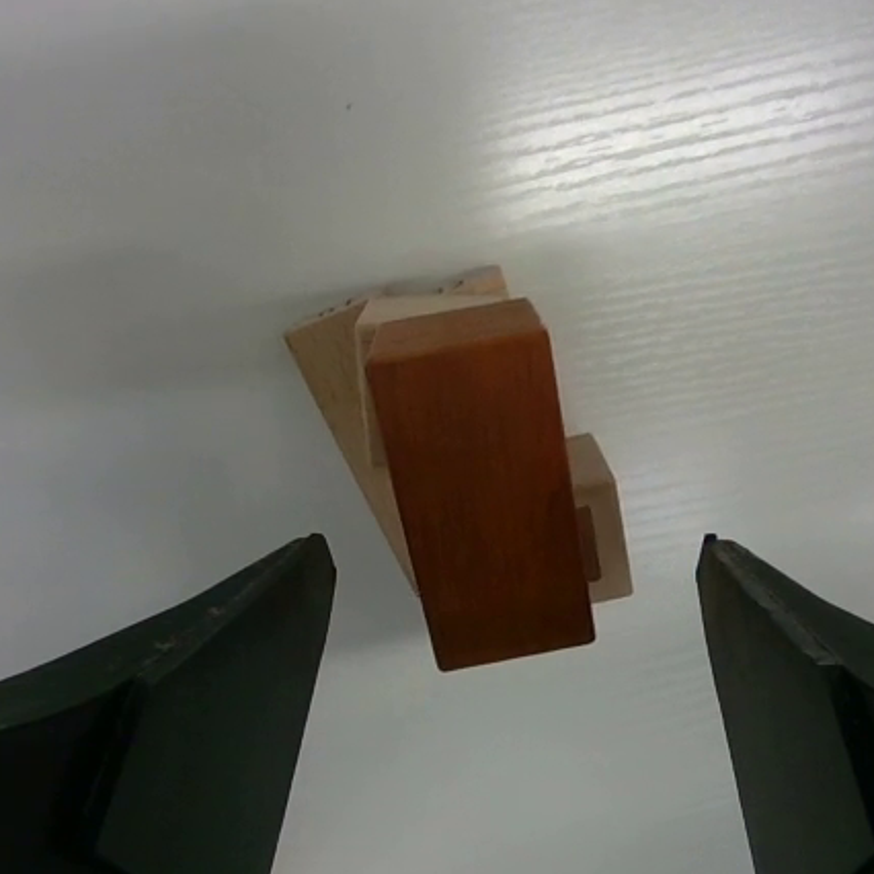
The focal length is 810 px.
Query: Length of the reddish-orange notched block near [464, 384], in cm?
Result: Roughly 6.4 centimetres
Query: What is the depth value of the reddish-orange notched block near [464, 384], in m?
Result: Roughly 0.131 metres
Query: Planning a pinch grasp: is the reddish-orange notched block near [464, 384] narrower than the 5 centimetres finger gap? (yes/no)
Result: Yes
